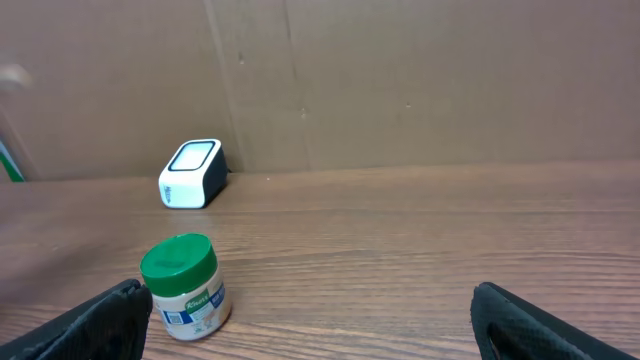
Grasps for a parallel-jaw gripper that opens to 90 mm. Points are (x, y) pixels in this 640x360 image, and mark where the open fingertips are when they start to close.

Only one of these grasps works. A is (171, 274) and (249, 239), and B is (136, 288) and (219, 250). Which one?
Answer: B

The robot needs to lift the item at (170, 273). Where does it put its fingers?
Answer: [[138, 299], [227, 259]]

